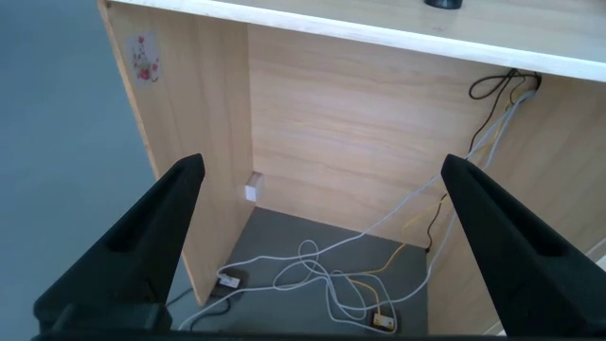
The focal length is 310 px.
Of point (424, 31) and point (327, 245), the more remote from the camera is point (327, 245).
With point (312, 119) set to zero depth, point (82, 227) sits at 0.293 m.
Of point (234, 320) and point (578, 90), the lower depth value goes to point (578, 90).
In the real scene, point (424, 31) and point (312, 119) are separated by 0.699 m, point to point.
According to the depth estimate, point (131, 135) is 1.651 m from the camera.
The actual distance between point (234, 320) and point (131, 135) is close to 1.115 m.
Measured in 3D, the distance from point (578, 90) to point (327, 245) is 0.897 m.
